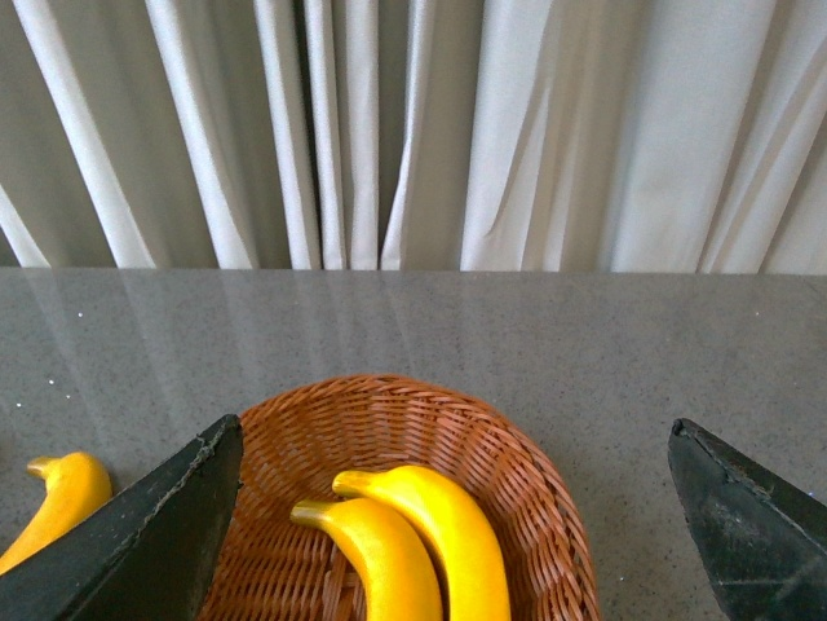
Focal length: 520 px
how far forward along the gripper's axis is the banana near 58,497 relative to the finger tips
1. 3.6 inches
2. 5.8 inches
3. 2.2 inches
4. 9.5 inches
2.
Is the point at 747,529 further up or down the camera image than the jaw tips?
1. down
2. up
1.
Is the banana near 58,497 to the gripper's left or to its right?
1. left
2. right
1.
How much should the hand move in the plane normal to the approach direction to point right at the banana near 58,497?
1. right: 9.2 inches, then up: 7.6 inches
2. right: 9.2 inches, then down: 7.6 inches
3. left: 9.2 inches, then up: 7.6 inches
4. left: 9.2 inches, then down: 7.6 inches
4.
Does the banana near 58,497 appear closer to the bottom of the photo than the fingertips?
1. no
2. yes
2.
